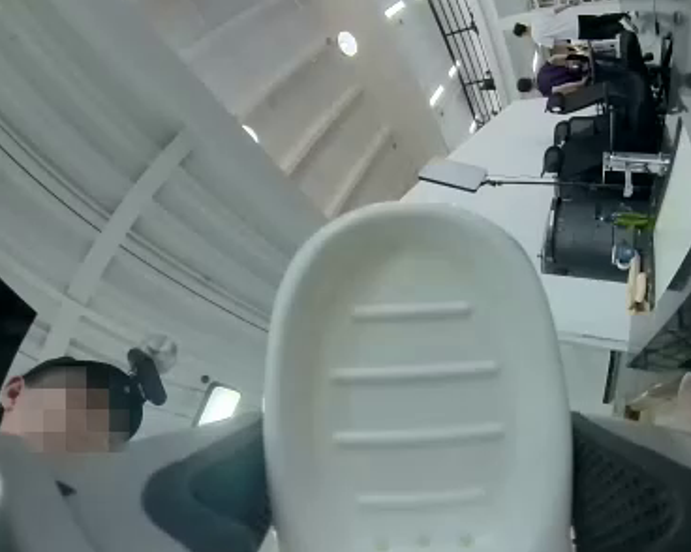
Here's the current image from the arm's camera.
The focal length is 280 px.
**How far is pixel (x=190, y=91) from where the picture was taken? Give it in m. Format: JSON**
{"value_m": 1.34}

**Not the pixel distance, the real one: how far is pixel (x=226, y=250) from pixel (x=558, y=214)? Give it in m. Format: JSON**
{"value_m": 2.30}

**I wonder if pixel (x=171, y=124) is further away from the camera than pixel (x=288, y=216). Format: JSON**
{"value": false}

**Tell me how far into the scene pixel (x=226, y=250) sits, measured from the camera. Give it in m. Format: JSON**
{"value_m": 1.90}

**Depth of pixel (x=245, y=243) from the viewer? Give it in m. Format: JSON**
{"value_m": 1.95}

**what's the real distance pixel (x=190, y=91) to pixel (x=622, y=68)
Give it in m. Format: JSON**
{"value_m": 2.83}

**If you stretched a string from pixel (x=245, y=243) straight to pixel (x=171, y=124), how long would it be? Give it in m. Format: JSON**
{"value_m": 0.86}

